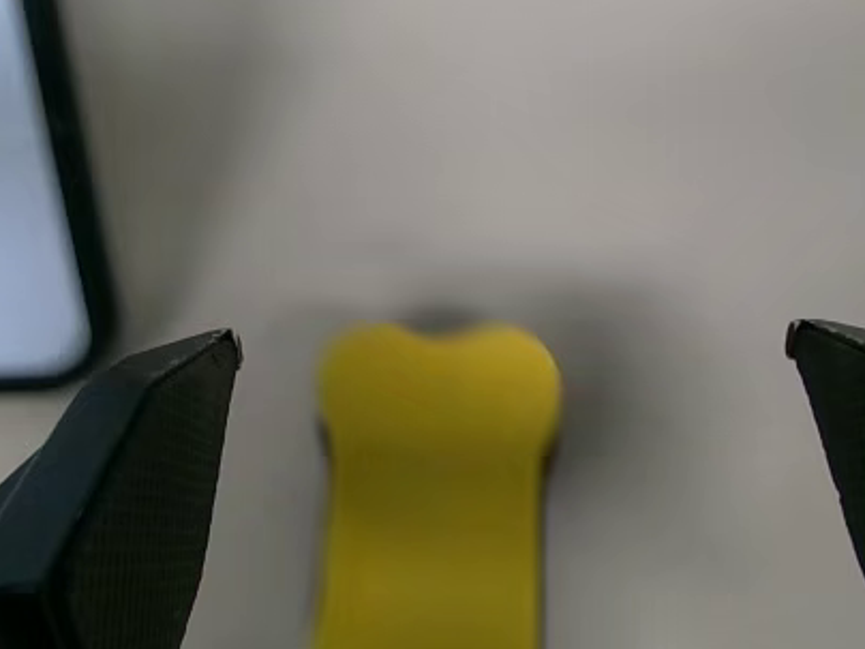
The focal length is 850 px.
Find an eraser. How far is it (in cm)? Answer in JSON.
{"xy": [435, 564], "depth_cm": 11.3}
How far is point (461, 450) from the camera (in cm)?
11.6
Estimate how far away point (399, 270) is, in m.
0.130
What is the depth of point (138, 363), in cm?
8.6
